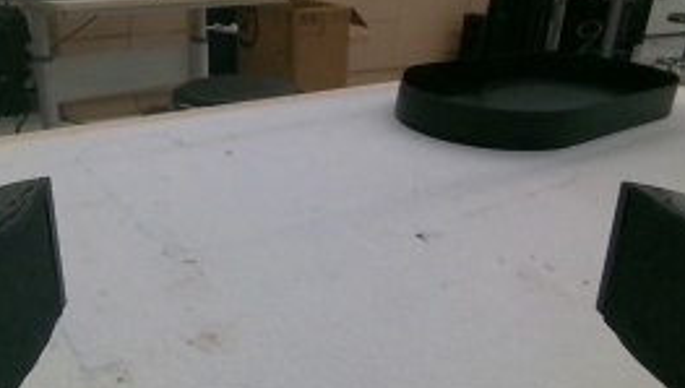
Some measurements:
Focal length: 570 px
Need depth of the spot at pixel 293,58 from the camera. Measure in m. Roughly is fine. Tell me briefly. Answer: It's roughly 2.33 meters from the lens.
The spot at pixel 89,305 — depth? Measure in m. Roughly is fine. Tell me briefly. Answer: I'd say 0.22 meters.
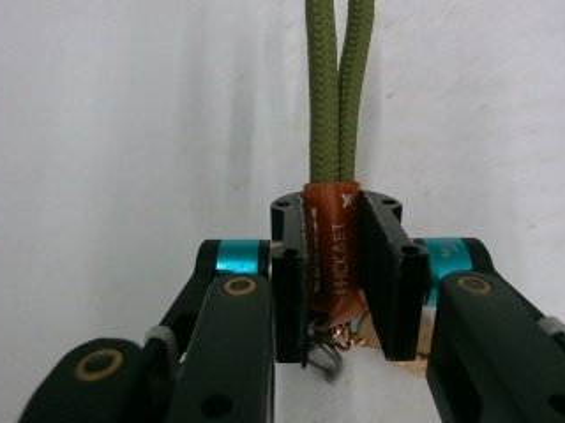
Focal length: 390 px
Need depth of the spot at pixel 415,339 from the camera. Measure in m. Roughly is fine. Tell me briefly. Answer: It's roughly 0.08 meters from the lens.
The spot at pixel 322,374 — depth? Measure in m. Roughly is fine. Tell me briefly. Answer: I'd say 0.13 meters.
